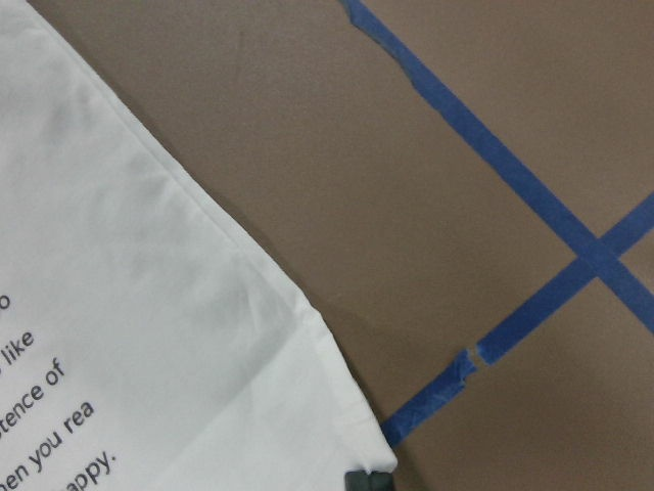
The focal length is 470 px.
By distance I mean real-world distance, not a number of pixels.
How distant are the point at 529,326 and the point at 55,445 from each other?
0.699 ft

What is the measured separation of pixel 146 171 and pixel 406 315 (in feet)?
0.438

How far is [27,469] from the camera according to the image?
215mm

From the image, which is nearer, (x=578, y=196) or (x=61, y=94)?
(x=578, y=196)

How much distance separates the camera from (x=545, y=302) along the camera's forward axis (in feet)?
0.605

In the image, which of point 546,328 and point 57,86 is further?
point 57,86

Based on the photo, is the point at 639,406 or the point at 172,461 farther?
the point at 172,461

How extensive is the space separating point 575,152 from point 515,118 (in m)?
0.027

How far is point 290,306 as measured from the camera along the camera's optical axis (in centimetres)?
20.0

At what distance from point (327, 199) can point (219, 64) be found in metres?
0.082

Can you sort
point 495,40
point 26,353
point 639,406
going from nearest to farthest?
point 639,406, point 495,40, point 26,353

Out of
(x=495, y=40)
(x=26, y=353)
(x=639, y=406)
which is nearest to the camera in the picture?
(x=639, y=406)

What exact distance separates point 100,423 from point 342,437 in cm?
11.1

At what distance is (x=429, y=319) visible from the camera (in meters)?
0.192

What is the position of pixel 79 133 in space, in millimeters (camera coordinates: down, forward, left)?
(-53, 225, 119)

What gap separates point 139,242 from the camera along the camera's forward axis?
0.215 meters

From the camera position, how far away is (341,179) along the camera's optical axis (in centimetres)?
20.3

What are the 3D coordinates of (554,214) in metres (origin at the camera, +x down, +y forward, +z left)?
(-0.012, 0.187, -0.089)

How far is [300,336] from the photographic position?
19.8 centimetres

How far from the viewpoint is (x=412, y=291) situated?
0.637ft

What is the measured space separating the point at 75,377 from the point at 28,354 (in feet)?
0.088

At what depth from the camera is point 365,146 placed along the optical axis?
203mm

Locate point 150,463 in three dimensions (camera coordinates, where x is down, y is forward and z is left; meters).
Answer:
(0.096, 0.206, 0.078)
